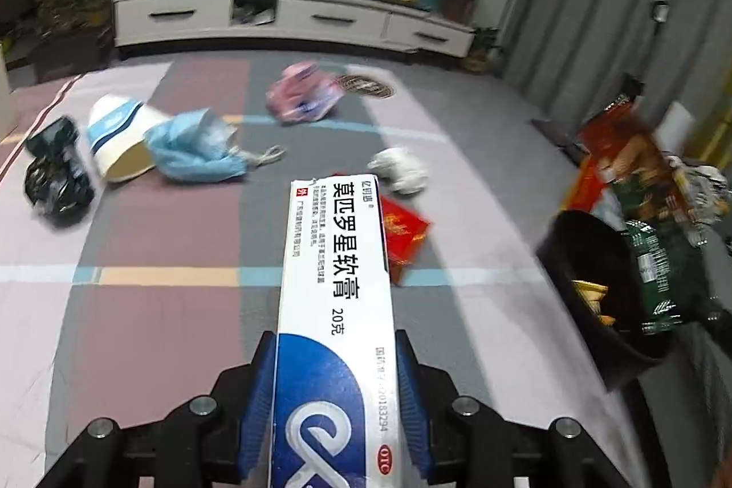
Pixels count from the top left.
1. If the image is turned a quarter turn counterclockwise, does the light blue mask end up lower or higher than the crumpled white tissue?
Lower.
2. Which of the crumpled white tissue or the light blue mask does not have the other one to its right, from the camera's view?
The crumpled white tissue.
